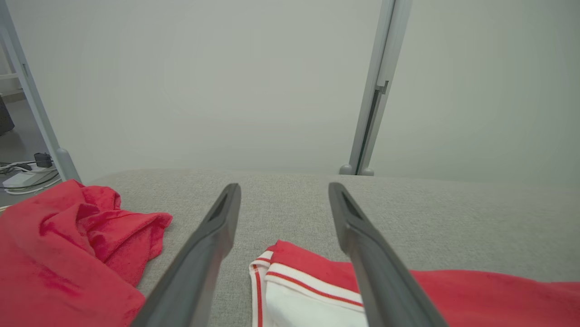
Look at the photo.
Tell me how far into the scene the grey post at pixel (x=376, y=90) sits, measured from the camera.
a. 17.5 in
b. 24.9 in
b
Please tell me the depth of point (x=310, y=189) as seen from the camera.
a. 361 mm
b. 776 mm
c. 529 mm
a
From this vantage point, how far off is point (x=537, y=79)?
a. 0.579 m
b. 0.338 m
a
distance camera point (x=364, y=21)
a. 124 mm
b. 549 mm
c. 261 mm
b
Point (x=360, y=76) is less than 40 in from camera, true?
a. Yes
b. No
a
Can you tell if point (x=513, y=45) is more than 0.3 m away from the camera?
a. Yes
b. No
a
